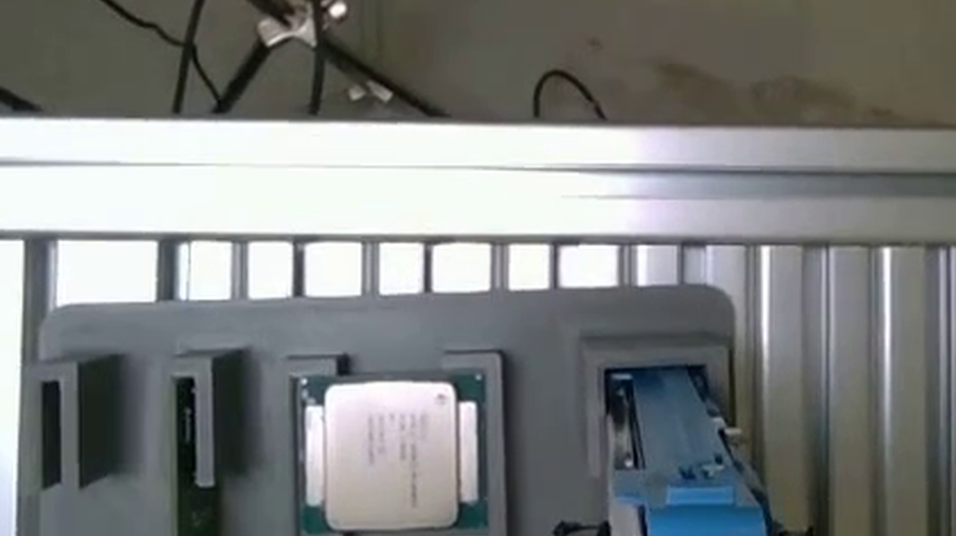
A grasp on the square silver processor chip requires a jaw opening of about 4 cm.
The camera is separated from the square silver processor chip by 25 cm.
